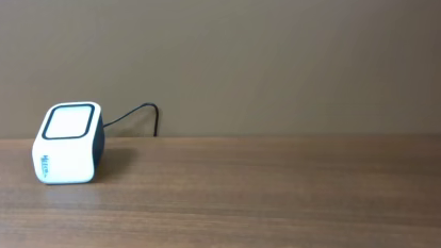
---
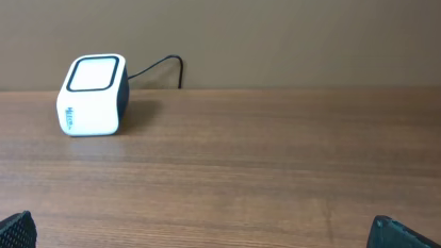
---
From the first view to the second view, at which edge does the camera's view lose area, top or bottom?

top

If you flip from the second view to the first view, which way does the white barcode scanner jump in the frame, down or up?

down

